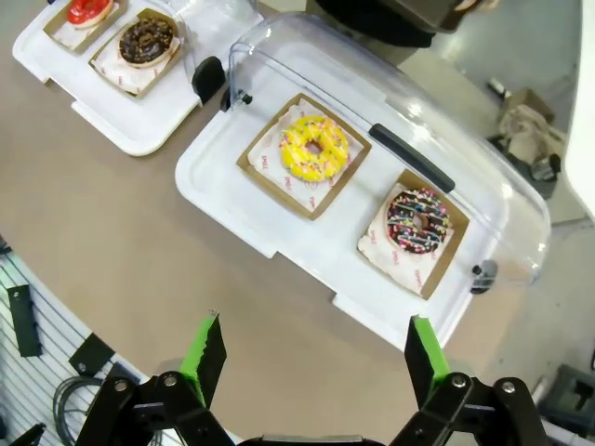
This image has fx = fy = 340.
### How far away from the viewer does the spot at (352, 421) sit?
Approx. 44.2 cm

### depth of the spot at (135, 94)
Approx. 42.7 cm

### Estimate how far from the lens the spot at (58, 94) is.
Approx. 43.8 cm

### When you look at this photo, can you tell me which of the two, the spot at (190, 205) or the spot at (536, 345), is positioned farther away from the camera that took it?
The spot at (536, 345)

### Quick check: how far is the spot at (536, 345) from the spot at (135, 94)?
Approx. 192.7 cm

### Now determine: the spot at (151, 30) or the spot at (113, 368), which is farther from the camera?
The spot at (113, 368)

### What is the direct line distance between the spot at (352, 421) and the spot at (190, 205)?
Approx. 39.3 cm

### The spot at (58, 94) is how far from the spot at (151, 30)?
Approx. 19.6 cm

